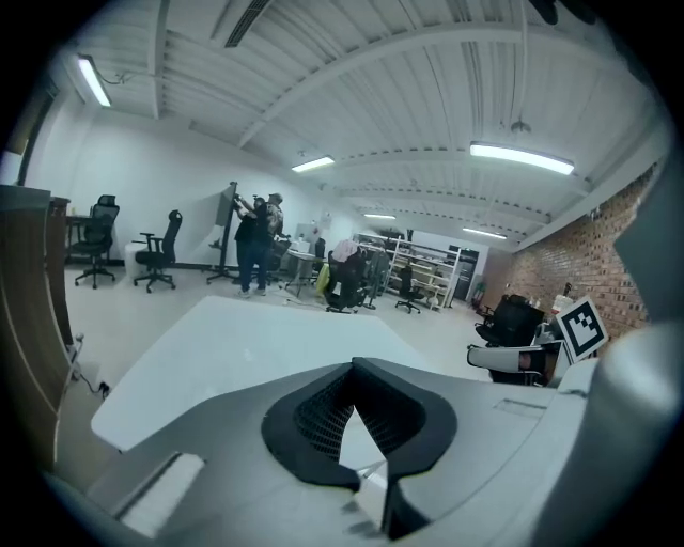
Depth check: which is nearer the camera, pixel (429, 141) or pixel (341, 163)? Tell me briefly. Closer: pixel (429, 141)
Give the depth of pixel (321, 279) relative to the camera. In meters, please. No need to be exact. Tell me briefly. Depth: 2.8 meters.
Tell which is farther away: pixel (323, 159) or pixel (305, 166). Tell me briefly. I'd go with pixel (305, 166).
